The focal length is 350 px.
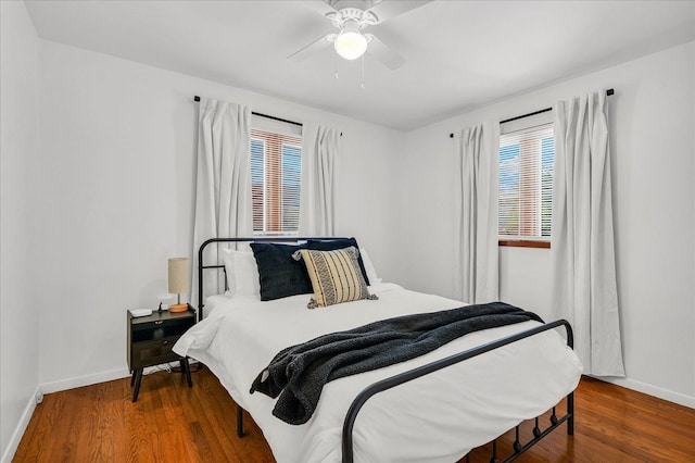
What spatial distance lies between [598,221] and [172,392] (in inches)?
141

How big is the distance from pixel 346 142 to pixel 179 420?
3163 mm

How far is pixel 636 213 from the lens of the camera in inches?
106

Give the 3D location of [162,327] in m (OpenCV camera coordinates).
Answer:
(-1.34, 0.70, 2.51)

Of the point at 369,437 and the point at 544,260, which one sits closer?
the point at 369,437

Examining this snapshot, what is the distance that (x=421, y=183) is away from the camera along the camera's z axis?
445 cm

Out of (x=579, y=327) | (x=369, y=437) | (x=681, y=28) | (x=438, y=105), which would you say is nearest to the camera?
(x=369, y=437)

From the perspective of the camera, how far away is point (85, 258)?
2619 mm

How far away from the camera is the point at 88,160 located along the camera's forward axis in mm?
2635

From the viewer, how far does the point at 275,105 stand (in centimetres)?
355

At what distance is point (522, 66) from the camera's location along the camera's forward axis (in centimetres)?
283

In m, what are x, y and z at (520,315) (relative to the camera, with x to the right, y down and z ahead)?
(1.04, 0.51, 2.09)

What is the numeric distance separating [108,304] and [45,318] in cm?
38

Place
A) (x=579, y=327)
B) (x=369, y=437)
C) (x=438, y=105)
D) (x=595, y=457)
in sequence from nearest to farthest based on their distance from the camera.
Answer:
(x=369, y=437) < (x=595, y=457) < (x=579, y=327) < (x=438, y=105)

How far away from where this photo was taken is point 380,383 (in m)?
1.14

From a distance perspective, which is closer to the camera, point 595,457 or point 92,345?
point 595,457

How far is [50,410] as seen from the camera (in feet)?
7.51

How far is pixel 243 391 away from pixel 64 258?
187cm

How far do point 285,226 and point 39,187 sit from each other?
1935 mm

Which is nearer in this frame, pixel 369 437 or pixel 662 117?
pixel 369 437

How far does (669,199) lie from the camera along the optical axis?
2551 mm

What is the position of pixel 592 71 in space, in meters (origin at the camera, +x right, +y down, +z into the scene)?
(2.04, -1.34, 2.89)

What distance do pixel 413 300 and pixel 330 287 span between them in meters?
0.64
